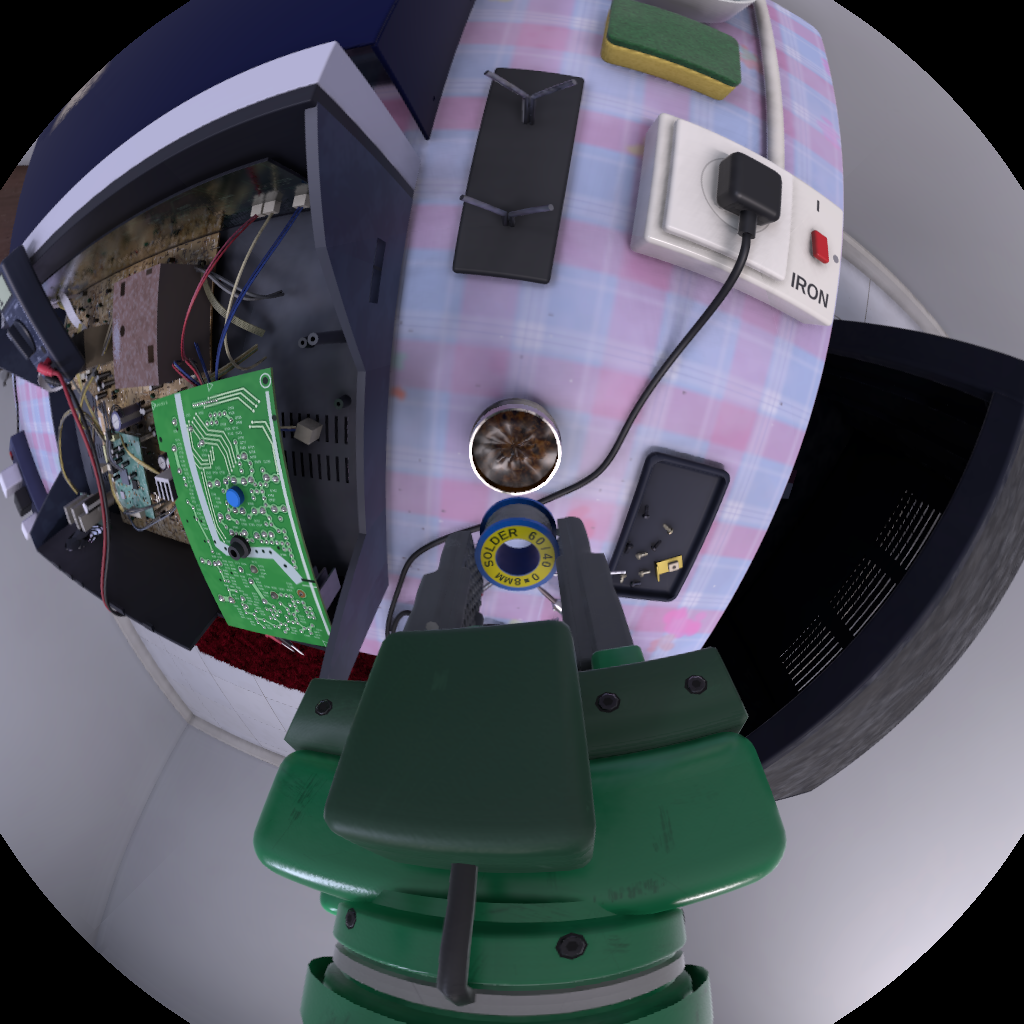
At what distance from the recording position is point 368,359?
17.7 centimetres

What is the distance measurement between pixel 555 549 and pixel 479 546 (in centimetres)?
3.1

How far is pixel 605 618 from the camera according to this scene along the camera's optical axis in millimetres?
93

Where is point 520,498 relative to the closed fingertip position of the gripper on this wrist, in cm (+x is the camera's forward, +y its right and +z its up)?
(0.3, 0.1, 2.3)

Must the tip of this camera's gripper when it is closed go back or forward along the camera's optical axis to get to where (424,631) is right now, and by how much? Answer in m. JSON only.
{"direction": "back", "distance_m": 0.101}

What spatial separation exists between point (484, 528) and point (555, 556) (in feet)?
0.122

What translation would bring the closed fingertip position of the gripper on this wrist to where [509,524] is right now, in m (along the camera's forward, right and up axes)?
(-0.013, -0.004, 0.012)

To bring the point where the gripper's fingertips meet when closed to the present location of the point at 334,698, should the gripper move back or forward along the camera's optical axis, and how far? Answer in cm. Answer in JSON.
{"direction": "back", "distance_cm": 8.9}

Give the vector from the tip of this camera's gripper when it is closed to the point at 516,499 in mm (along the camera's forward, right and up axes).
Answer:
(4, -1, 23)

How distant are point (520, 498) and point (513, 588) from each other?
0.131 ft

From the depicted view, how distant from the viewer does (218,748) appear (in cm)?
169.4

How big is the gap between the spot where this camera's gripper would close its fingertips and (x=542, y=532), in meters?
0.018

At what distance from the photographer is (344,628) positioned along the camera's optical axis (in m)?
0.199

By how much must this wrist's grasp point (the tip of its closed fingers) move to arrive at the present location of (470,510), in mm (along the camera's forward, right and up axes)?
(109, -33, 18)

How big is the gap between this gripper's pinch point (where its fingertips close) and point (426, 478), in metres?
0.124

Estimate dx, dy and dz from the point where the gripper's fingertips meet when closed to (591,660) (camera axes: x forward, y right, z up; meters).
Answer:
(-0.075, 0.017, -0.019)

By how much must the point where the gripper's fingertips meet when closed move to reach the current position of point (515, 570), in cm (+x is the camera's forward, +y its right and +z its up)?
(0.1, -0.1, -0.8)

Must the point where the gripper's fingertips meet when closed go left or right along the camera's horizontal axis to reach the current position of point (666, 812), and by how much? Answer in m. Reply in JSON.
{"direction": "right", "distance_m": 0.020}

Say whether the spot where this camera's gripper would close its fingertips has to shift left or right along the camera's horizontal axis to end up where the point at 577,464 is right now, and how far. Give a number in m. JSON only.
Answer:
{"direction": "right", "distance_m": 0.043}

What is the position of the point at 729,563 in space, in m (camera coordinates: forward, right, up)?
(0.285, 0.195, -0.046)
